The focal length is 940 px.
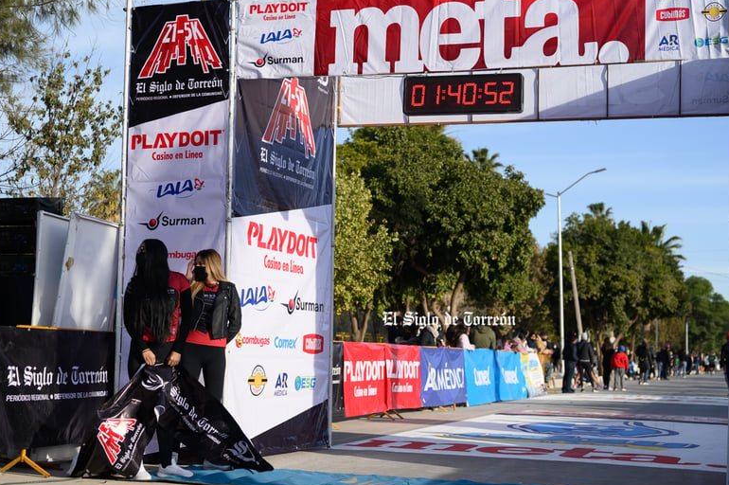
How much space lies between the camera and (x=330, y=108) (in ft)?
37.9

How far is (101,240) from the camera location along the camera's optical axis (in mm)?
10460

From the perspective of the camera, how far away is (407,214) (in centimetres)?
4218

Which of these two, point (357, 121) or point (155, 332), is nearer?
point (155, 332)

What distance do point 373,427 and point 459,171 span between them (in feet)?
96.6

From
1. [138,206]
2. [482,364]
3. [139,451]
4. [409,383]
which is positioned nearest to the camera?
[139,451]

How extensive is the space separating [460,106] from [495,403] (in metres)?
14.3

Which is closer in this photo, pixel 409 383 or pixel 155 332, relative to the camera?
pixel 155 332

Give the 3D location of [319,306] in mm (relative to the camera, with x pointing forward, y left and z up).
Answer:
(11254, 540, -768)

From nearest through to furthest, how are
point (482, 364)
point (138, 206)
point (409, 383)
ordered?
1. point (138, 206)
2. point (409, 383)
3. point (482, 364)

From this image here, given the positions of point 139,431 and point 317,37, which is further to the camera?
point 317,37

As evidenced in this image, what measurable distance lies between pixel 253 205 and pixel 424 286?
34.9 metres

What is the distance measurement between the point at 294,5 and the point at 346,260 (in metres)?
27.1

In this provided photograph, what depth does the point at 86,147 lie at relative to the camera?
19134 millimetres

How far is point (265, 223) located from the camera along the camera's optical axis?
10.3m

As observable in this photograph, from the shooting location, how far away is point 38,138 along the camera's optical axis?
18185 mm

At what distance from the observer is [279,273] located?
413 inches

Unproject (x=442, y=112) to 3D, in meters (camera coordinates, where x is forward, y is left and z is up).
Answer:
(10.09, -0.84, 1.40)

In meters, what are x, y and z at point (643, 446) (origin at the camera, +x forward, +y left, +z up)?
(11.99, -3.57, -2.61)

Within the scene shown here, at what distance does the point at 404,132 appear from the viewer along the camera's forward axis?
145 ft

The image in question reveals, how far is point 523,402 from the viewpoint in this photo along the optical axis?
23223 mm

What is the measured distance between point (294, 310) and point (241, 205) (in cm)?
155

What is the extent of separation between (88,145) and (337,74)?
10.6m
